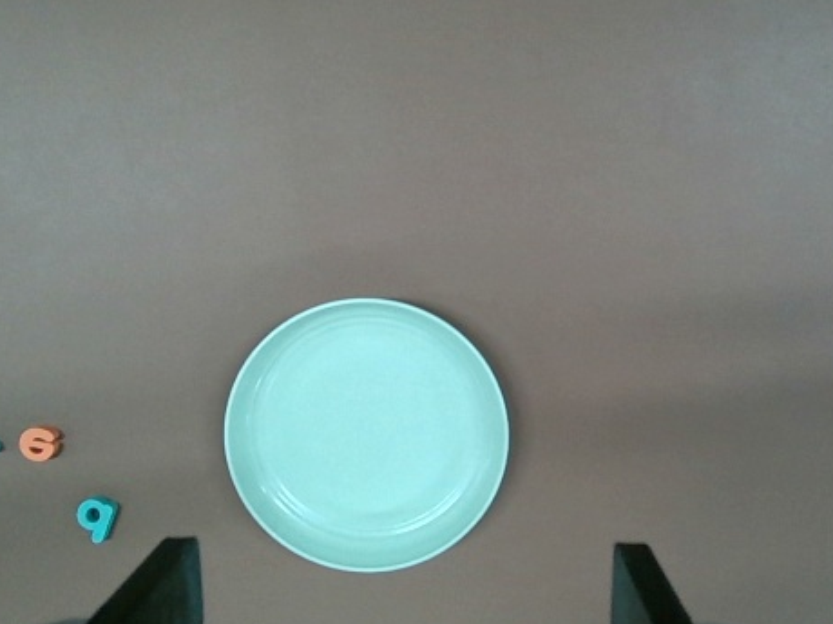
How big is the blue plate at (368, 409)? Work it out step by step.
Real size ~ 19.8 cm
Opposite edges: (225, 434), (507, 434)
Size in the image = 507 - 225 = 282 px
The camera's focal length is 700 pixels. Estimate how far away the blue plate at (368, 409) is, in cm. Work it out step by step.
Depth = focal length * real size / size in the image = 700 * 19.8 / 282 = 49.1 cm
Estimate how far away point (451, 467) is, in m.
0.510
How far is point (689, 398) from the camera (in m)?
0.511
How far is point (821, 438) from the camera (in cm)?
51.6
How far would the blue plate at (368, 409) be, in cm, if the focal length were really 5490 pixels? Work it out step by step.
Depth = focal length * real size / size in the image = 5490 * 19.8 / 282 = 385.5 cm
